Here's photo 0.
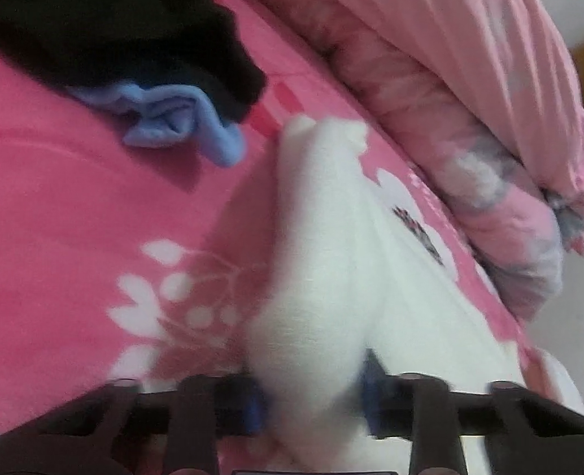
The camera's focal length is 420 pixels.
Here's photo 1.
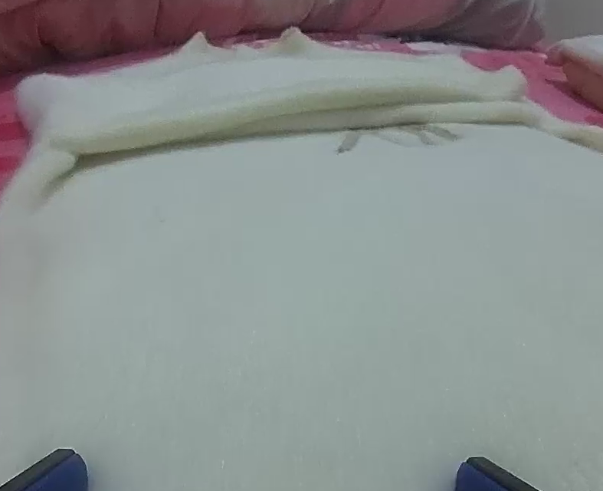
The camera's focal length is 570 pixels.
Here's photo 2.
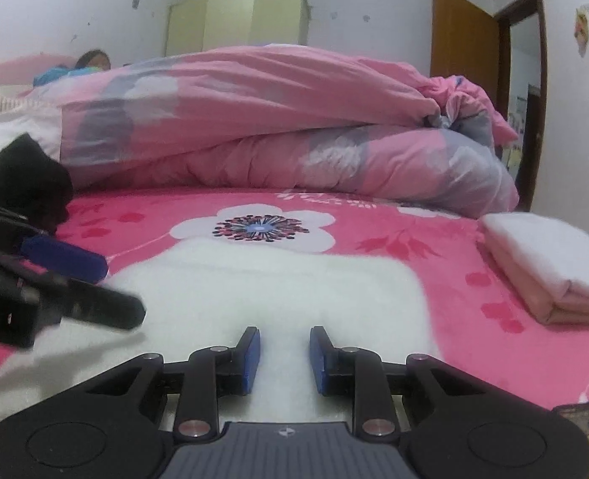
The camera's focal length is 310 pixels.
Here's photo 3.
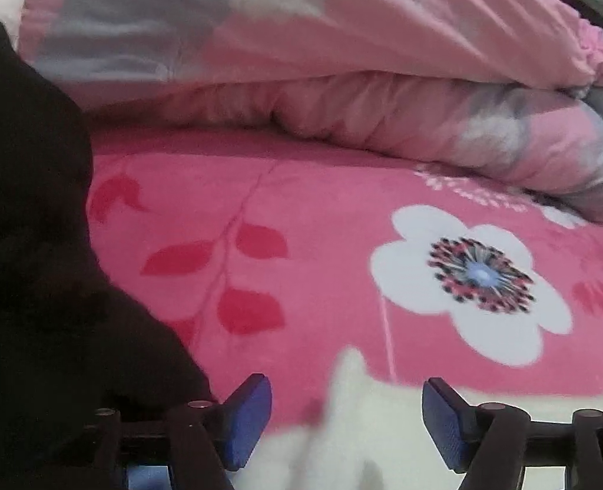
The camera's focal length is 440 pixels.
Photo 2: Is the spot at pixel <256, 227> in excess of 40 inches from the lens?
No

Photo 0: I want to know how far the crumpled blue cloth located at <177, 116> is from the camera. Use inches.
6.2 inches

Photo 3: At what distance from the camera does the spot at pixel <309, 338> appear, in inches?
11.3 inches

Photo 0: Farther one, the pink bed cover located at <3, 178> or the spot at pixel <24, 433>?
The pink bed cover located at <3, 178>

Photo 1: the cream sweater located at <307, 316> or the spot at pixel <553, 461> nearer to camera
The spot at pixel <553, 461>

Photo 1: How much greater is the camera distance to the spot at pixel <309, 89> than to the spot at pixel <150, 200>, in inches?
4.0 inches

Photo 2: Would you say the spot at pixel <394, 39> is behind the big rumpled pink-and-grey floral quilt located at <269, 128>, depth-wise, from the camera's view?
Yes

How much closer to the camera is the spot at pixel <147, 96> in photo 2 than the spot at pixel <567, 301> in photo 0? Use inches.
43.8 inches

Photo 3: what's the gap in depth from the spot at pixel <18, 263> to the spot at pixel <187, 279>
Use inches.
4.8 inches

